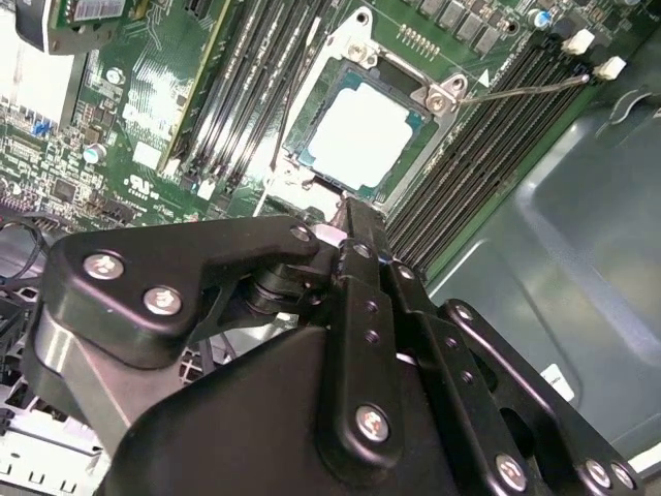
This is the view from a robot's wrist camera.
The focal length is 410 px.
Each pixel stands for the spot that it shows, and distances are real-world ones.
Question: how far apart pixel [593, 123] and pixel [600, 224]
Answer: approx. 64 mm

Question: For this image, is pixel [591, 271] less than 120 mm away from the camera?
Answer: no

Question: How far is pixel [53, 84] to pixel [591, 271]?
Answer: approx. 261 mm

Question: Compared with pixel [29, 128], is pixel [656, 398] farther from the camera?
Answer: no

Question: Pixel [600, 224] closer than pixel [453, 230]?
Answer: yes

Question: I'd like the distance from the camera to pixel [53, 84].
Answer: approx. 199 mm

